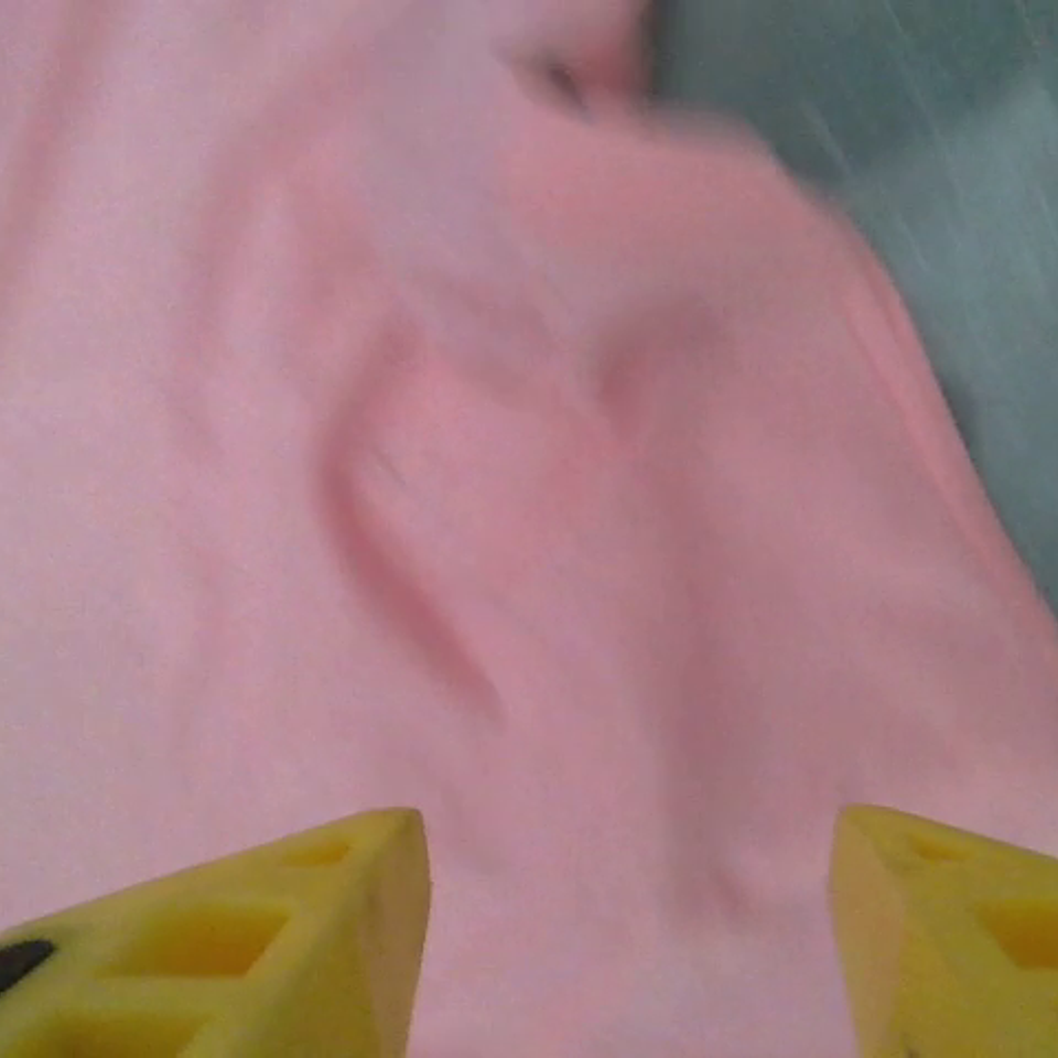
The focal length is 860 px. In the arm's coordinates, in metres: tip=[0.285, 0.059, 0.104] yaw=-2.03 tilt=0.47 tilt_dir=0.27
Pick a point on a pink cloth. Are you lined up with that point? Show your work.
Pink cloth: pixel (413, 430)
Spot straight below the gripper: (768, 646)
Gap right in the picture ≈ -0.083 m
Gap up in the picture ≈ 0.044 m
Picture right, in the arm's axes = (cos(yaw), sin(yaw)) = (cos(-2.03), sin(-2.03)) = (-0.443, -0.896)
Picture up, in the arm's axes = (-sin(yaw), cos(yaw)) = (0.896, -0.443)
Move = gap right × picture right + gap up × picture up = -0.083 × (-0.443, -0.896) + 0.044 × (0.896, -0.443) = (0.076, 0.055) m
New position = tip + move = (0.285, 0.059) + (0.076, 0.055) = (0.361, 0.114) m
Length of the move = √(0.076² + 0.055²) = 0.094 m
Lined up (within 0.02 m)? 0.094 ≥ 0.02, so no
